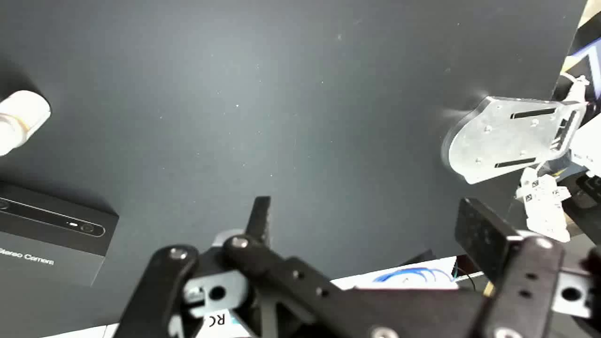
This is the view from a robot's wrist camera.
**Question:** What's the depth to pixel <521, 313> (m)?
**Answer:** 0.077

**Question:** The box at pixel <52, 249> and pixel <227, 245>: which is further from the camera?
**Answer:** box at pixel <52, 249>

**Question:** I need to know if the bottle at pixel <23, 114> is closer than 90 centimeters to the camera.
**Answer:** yes

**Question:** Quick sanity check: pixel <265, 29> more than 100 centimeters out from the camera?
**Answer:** no

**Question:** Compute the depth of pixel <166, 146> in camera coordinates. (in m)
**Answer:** 0.584

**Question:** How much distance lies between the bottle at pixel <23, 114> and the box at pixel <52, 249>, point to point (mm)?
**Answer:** 205

